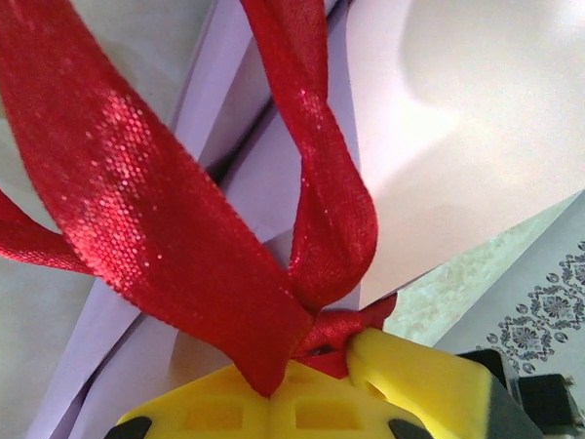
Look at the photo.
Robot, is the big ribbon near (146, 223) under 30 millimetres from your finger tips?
no
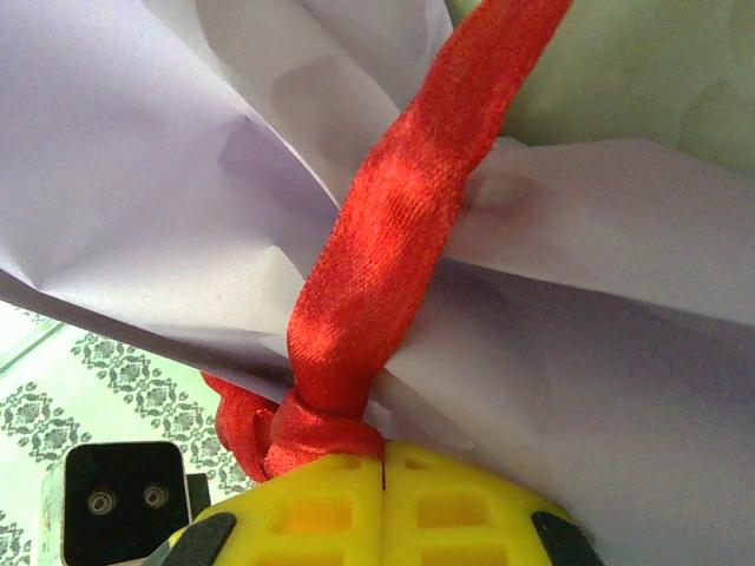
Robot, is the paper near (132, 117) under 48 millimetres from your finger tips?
no
